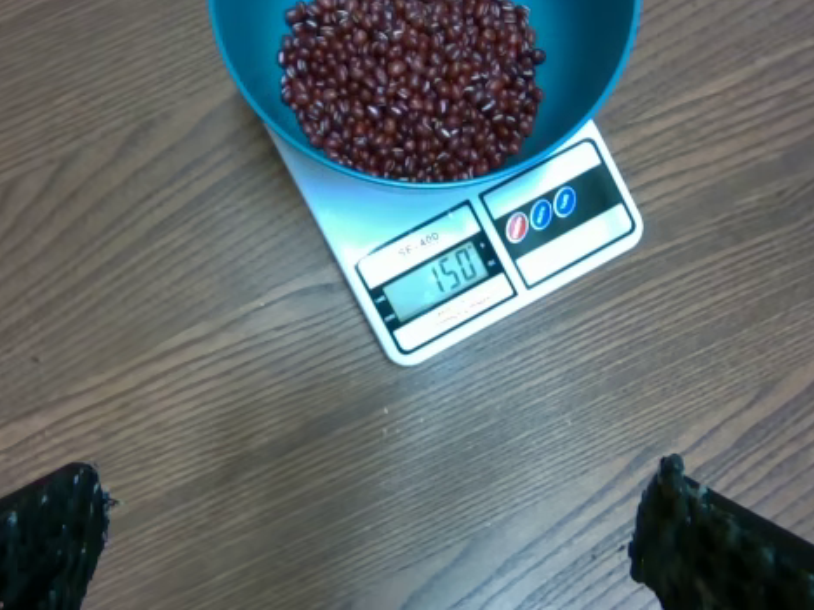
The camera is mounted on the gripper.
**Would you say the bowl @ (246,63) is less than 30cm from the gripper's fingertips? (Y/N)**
Y

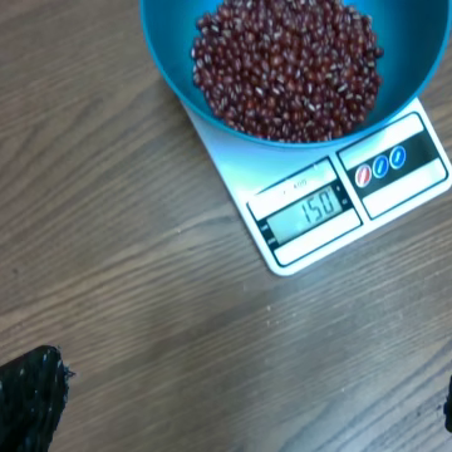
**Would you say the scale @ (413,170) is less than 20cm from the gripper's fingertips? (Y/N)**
N

